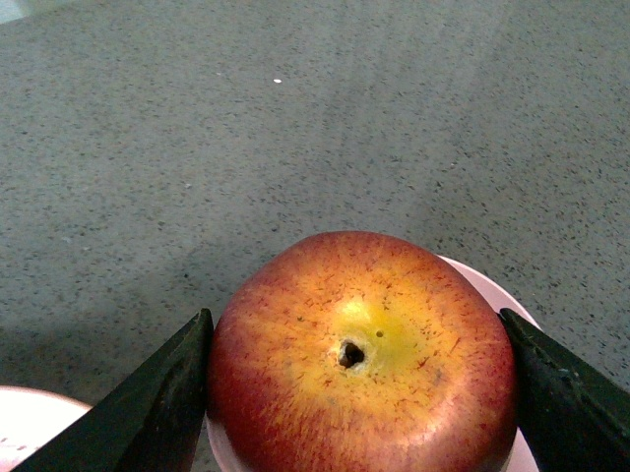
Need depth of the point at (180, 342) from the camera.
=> 83mm
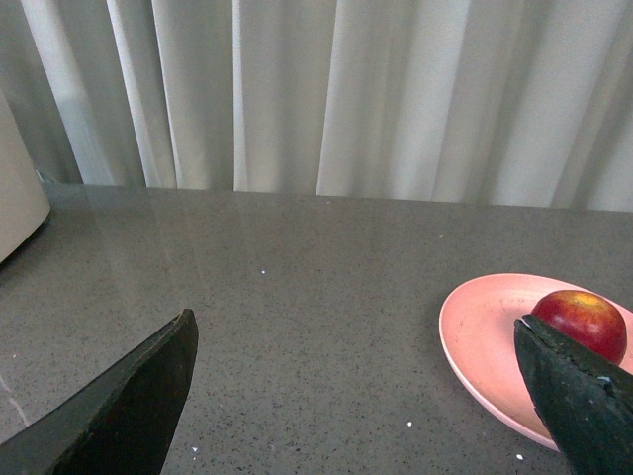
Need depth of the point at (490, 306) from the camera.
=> 462mm
